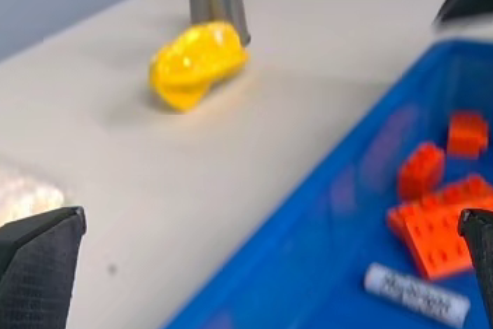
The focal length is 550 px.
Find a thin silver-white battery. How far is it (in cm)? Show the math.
Position in the image: (433, 301)
Opposite edges: (366, 273), (467, 315)
Size in pixels = √((467 − 366)² + (315 − 273)²) = 109 px
Real size ≈ 4.6 cm
Distance from the camera = focal length × real size / size in pixels = 550 × 4.6 / 109 = 23.2 cm
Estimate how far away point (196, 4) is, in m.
0.504
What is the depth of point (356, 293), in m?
0.263
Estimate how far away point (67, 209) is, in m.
0.095
